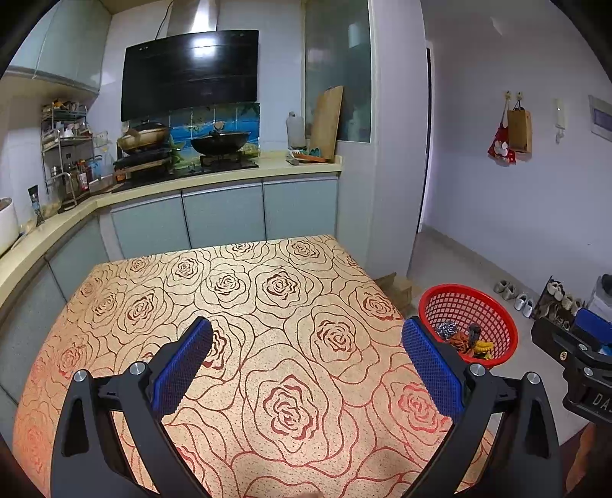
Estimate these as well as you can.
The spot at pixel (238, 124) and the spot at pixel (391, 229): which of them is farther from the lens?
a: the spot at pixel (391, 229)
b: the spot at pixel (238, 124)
b
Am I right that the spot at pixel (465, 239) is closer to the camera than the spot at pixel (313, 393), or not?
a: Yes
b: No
b
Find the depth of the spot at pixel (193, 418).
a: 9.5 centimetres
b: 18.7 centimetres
b
